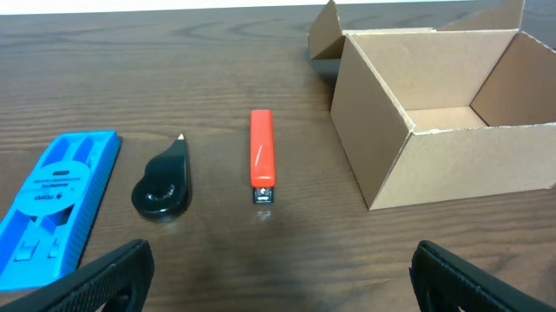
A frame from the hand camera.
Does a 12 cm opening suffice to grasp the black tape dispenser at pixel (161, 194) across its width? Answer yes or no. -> Yes
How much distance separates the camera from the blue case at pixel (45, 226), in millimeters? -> 211 mm.
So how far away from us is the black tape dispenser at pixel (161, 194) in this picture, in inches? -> I'd say 9.1 in.
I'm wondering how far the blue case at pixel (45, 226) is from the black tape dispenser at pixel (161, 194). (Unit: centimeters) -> Somewhere around 8.5 cm.
